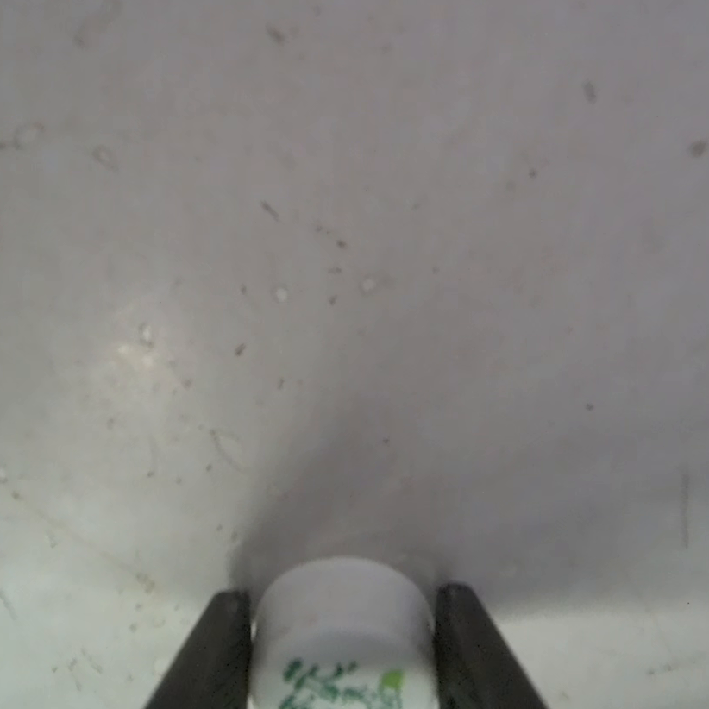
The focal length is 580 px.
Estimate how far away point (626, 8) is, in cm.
6.4
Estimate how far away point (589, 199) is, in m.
0.072
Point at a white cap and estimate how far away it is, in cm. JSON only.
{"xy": [344, 623], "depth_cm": 8.6}
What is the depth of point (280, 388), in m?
0.084
